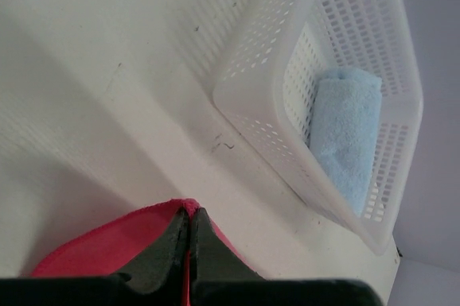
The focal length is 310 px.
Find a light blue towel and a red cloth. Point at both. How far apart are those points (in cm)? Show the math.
Light blue towel: pixel (349, 98), depth ≈ 39.7 cm
Red cloth: pixel (98, 253), depth ≈ 22.2 cm
Gap across the image ≈ 29.9 cm
Depth gap = 39.7 - 22.2 = 17.5 cm
Straight-line distance = √(gap across the image² + depth gap²) = √(29.9² + 17.5²) = 34.6 cm
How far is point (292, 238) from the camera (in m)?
0.444
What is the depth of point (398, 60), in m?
0.428
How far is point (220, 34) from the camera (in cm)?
30.9
